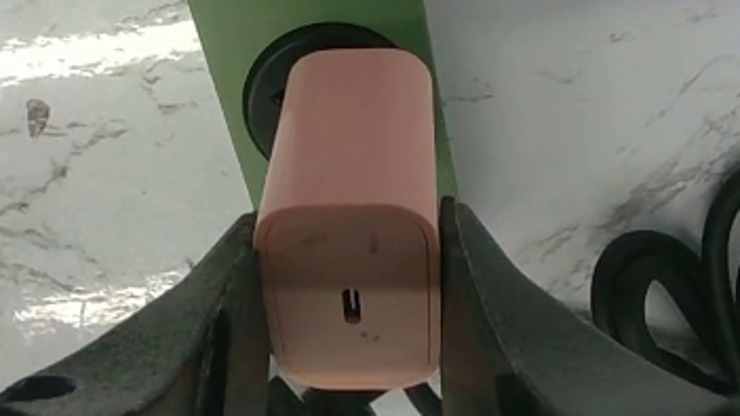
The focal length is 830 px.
Operator: How long is the pink charger block in reality in millimetres? A rough figure will do.
Robot: It's 58 millimetres long.
Operator: teleop here, will the pink charger block fit between the pads at 40 millimetres open? Reply YES or NO.
Robot: YES
